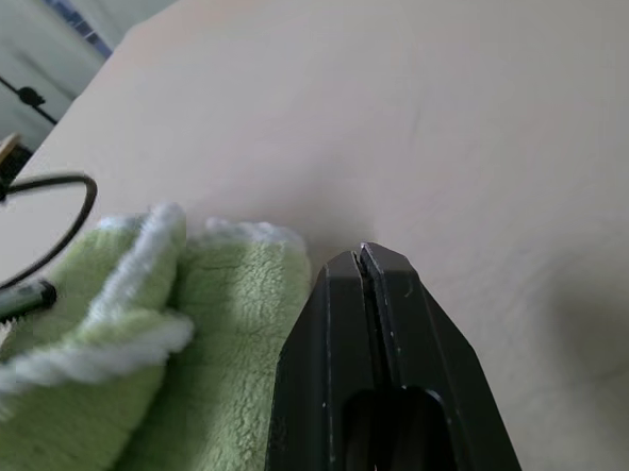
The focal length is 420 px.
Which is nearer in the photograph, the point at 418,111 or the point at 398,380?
the point at 398,380

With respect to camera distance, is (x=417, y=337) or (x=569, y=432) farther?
(x=569, y=432)

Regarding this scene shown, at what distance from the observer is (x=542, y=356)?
4.53 inches

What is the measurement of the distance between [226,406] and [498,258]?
9.5 cm

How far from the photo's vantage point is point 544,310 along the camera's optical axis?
0.121 m

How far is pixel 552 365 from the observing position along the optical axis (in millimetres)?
113

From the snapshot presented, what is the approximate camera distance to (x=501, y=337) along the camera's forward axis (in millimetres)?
123

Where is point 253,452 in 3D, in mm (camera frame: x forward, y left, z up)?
(107, 15, -55)

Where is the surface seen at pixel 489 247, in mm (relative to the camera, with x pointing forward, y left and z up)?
(141, -59, -4)

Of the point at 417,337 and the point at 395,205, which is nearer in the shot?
the point at 417,337

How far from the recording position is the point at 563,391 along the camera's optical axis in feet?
0.355

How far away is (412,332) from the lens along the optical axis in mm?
65

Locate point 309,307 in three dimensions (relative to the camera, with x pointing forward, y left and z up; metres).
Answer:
(0.073, 0.001, -0.012)

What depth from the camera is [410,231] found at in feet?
0.529

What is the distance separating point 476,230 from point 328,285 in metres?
0.091

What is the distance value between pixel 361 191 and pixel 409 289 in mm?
121

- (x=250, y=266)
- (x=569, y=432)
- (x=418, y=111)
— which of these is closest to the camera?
(x=569, y=432)

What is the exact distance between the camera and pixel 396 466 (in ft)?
0.210

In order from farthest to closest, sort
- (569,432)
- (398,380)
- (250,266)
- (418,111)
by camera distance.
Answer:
(418,111)
(250,266)
(569,432)
(398,380)

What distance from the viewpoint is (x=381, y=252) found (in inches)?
3.38

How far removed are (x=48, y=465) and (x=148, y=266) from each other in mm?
58

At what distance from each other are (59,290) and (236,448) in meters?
0.105
